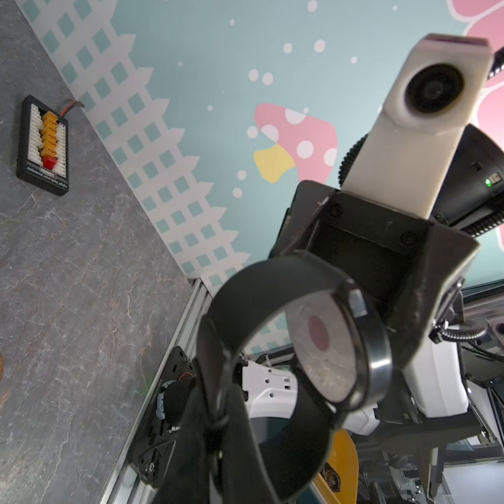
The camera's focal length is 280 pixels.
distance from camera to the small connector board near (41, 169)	0.409 metres
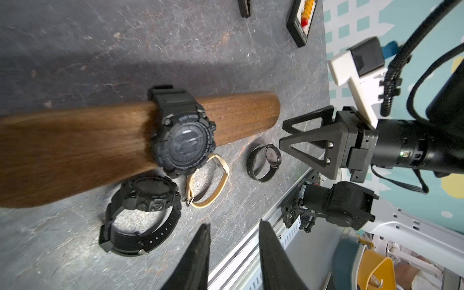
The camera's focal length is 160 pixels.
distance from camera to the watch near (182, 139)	0.120 metres
